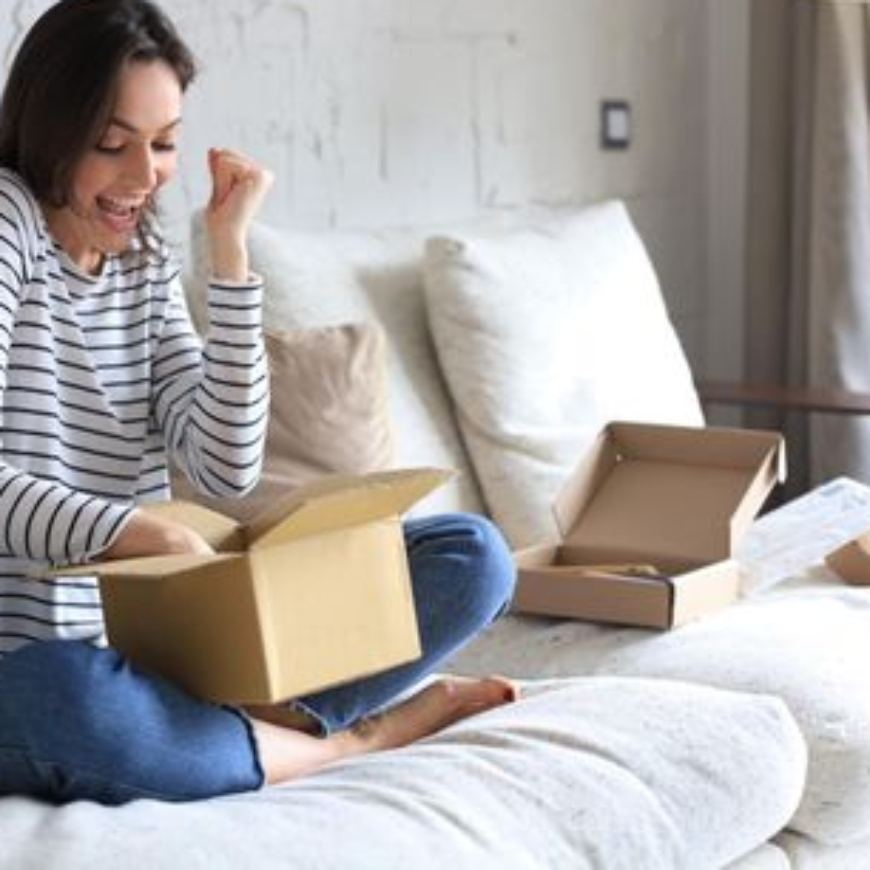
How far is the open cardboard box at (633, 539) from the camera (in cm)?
265.4
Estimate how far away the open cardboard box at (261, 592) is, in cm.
189.7
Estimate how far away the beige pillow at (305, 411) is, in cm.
257.9
